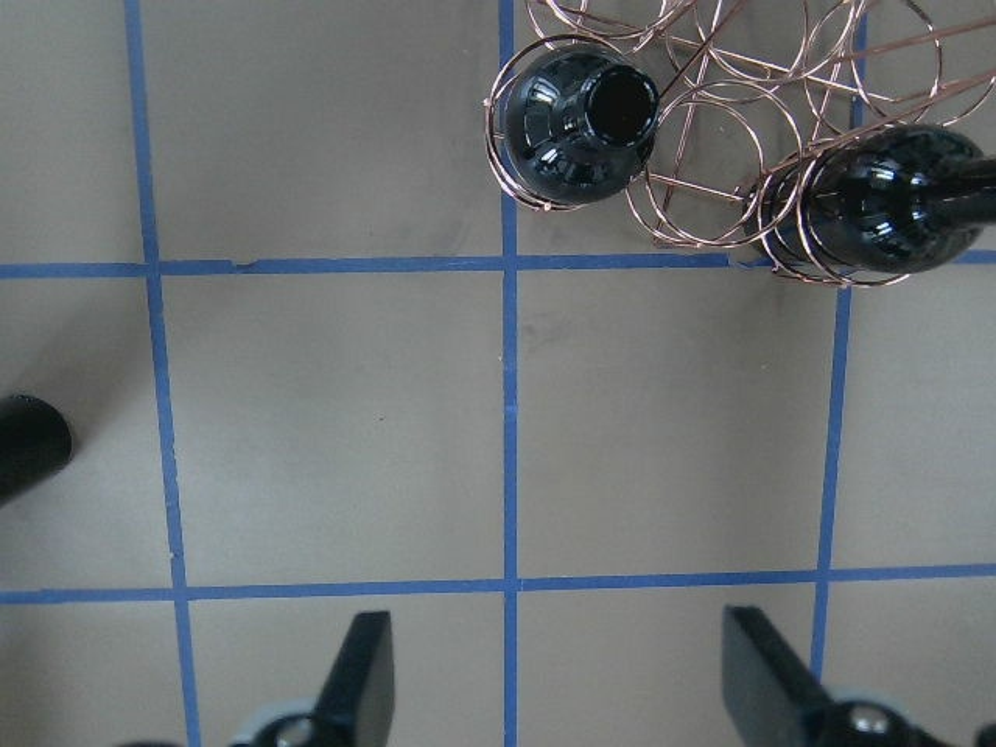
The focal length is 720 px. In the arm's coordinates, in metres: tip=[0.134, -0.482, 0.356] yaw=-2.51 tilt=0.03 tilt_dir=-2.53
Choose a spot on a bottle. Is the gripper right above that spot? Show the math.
Bottle: at (579, 117)
Where the gripper would land: (501, 398)
Gap right in the picture: about 0.021 m
Gap up in the picture: about 0.135 m
Picture right, in the arm's axes = (cos(yaw), sin(yaw)) = (cos(-2.51), sin(-2.51)) = (-0.807, -0.590)
Picture up, in the arm's axes = (-sin(yaw), cos(yaw)) = (0.590, -0.807)
Move = gap right * picture right + gap up * picture up = 0.021 * (-0.807, -0.590) + 0.135 * (0.590, -0.807) = (0.063, -0.121) m
New position = tip + move = (0.134, -0.482) + (0.063, -0.121) = (0.197, -0.603) m
Distance to move = sqrt(0.063^2 + (-0.121)^2) = 0.136 m
Lined up (within 0.02 m)? 0.136 >= 0.02, so no
